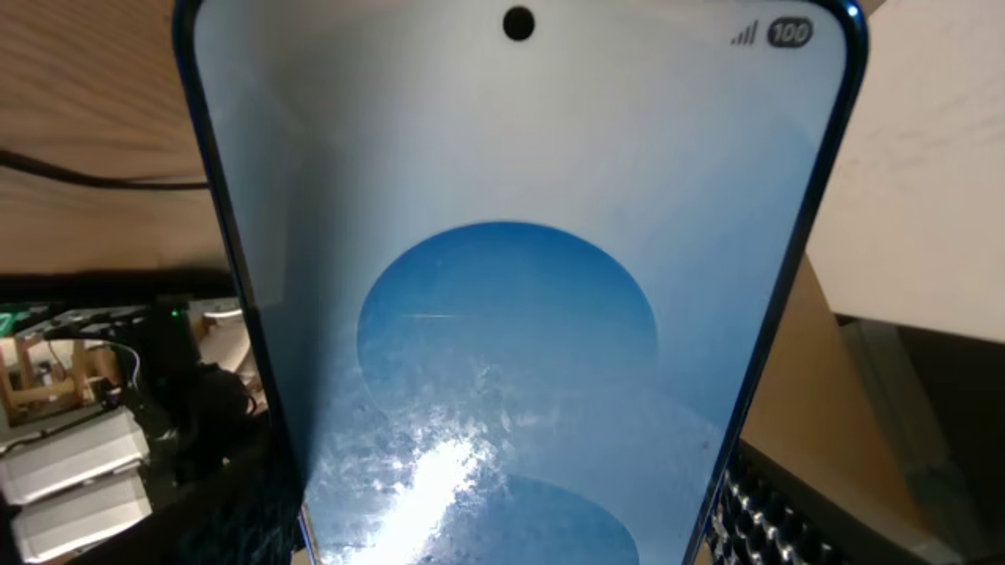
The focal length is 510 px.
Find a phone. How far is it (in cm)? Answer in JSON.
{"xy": [518, 173], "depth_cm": 6.2}
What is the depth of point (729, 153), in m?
0.061
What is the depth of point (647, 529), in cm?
9.2
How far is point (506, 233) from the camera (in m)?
0.066
